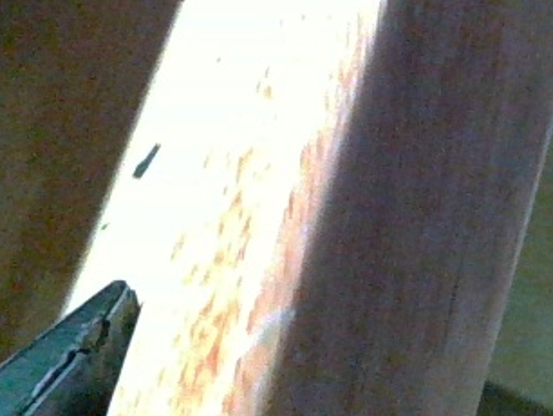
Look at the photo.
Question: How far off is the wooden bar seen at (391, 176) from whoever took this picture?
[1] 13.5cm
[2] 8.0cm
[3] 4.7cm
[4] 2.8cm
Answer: [2] 8.0cm

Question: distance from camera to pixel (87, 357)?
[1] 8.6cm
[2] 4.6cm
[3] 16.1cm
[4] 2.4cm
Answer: [1] 8.6cm

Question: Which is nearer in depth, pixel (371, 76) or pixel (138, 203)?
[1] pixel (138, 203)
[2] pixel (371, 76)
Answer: [2] pixel (371, 76)

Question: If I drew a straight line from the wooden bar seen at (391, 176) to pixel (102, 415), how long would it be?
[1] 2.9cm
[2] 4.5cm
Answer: [2] 4.5cm

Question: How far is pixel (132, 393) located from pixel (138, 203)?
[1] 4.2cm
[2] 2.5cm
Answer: [2] 2.5cm

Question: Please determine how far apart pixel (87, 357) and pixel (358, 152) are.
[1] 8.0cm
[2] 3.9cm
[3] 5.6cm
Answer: [2] 3.9cm

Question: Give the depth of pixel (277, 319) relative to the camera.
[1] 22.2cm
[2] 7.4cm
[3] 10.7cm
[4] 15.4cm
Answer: [2] 7.4cm

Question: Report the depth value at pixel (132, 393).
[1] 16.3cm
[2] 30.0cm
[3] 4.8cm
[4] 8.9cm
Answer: [4] 8.9cm

